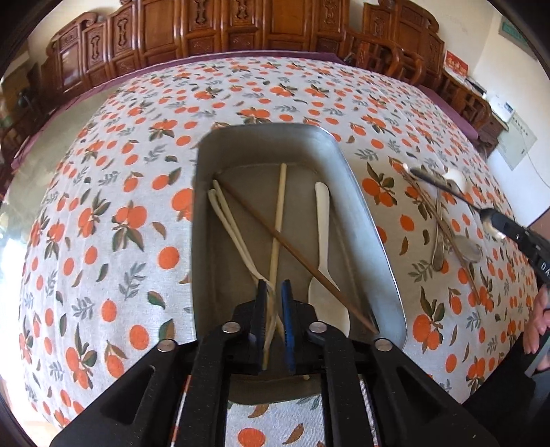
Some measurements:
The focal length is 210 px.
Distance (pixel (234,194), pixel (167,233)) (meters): 0.075
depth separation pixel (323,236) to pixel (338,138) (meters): 0.080
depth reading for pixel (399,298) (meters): 0.110
